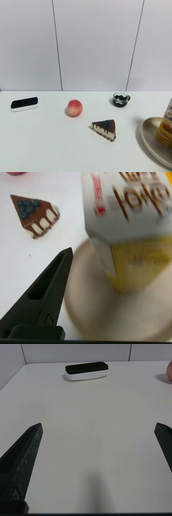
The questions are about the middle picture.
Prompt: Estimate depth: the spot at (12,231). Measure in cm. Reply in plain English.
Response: Judging by eye, the spot at (12,231) is 37.0 cm from the camera.

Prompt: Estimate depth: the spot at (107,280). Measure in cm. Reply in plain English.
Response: Judging by eye, the spot at (107,280) is 28.8 cm from the camera.

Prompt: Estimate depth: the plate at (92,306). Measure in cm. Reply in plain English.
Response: Judging by eye, the plate at (92,306) is 27.7 cm from the camera.

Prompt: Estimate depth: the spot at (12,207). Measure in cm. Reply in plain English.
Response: Judging by eye, the spot at (12,207) is 39.4 cm from the camera.

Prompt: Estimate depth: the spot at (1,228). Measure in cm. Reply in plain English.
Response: Judging by eye, the spot at (1,228) is 37.7 cm from the camera.

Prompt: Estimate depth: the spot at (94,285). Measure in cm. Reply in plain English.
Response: Judging by eye, the spot at (94,285) is 28.9 cm from the camera.

